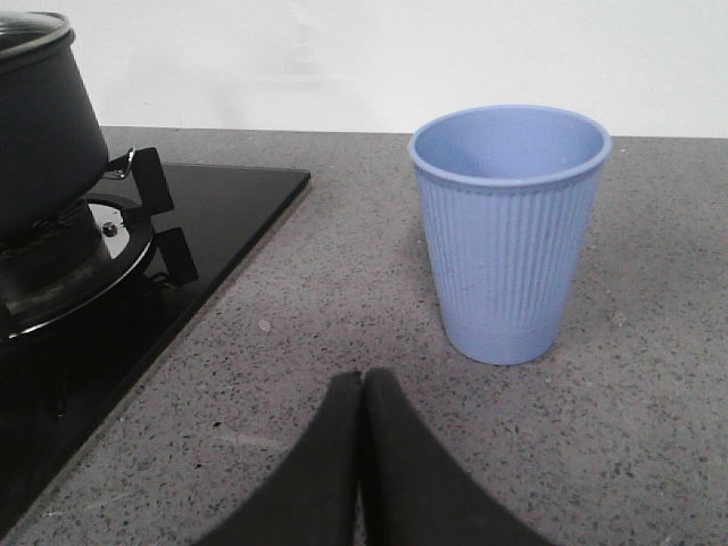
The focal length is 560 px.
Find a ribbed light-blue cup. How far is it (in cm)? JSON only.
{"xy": [498, 201], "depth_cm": 20.6}
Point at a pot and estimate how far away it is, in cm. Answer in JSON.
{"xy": [54, 154], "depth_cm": 30.8}
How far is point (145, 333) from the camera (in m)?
0.311
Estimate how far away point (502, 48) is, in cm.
46.8
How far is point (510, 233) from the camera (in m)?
0.214
